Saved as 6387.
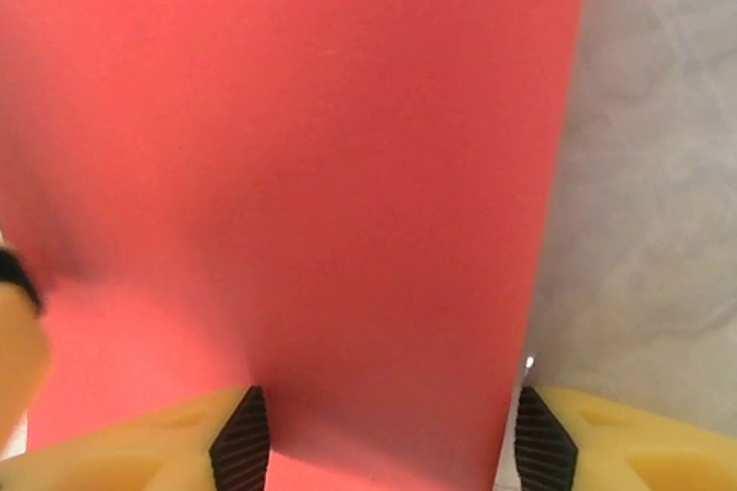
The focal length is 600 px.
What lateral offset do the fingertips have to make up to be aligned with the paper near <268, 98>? 16 millimeters to the left
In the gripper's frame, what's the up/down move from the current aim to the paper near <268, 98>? 49 millimeters up
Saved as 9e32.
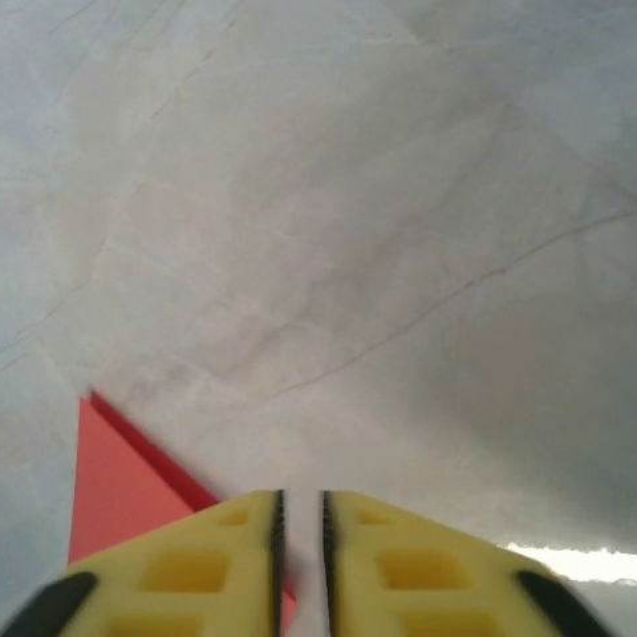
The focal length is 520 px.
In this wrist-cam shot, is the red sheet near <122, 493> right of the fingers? no
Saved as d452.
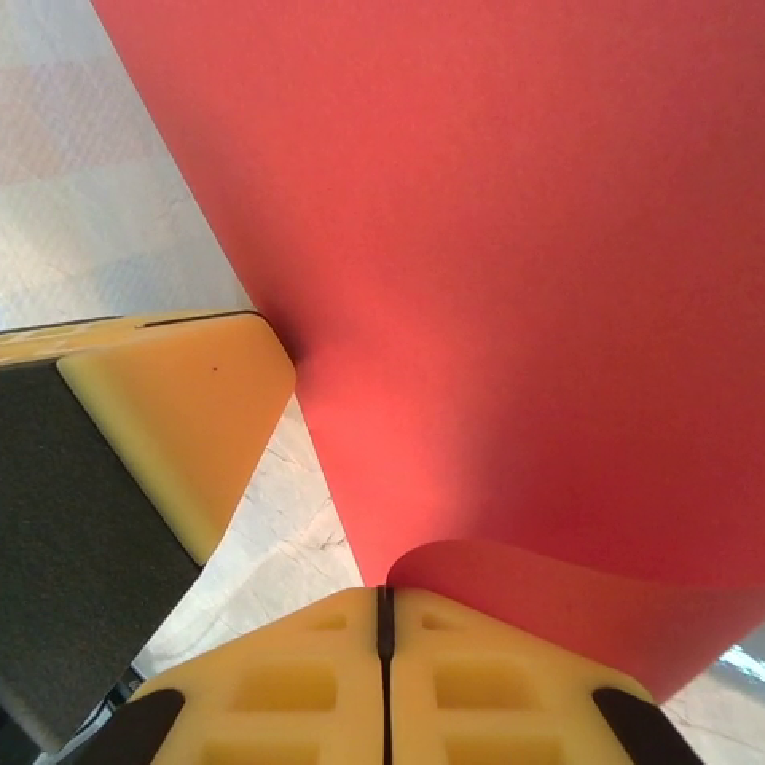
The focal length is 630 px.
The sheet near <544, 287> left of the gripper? no
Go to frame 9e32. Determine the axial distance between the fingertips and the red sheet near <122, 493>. 66 millimeters
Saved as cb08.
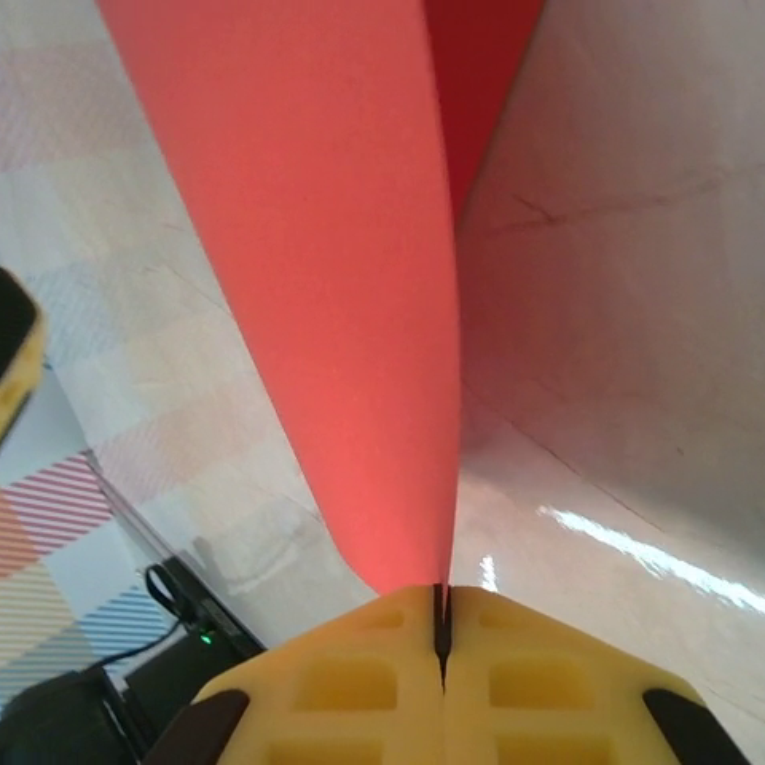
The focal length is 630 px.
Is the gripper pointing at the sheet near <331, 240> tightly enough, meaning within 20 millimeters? no
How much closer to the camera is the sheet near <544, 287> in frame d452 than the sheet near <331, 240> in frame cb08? 39 millimeters
